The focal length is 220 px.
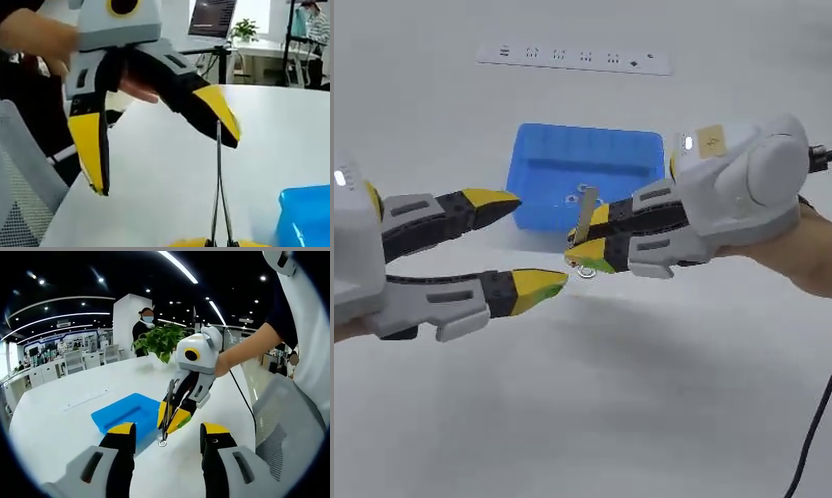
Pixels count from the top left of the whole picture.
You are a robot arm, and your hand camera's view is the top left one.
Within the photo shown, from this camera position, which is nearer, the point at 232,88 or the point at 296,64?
the point at 232,88

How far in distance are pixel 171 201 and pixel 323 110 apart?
471mm

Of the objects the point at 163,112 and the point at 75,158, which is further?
the point at 75,158

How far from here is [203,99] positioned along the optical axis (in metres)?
0.147

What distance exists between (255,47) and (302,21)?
628 mm

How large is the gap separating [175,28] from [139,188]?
4.338 meters

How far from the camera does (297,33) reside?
1442 mm

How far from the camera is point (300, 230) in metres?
0.169

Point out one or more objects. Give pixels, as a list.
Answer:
- tweezers [220,190]

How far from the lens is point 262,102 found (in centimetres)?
51.7

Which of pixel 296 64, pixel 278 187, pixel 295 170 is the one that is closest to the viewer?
pixel 278 187

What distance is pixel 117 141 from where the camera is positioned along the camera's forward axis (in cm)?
39.0

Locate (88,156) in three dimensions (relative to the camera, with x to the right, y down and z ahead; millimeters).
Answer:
(-44, 17, 114)

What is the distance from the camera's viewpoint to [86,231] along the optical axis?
0.703 ft

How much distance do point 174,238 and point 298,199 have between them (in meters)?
0.129

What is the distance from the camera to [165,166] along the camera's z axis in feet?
1.020

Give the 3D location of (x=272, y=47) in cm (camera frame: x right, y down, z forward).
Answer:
(112.4, -87.7, 205.1)

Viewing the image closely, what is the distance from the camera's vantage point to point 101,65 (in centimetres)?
16.5
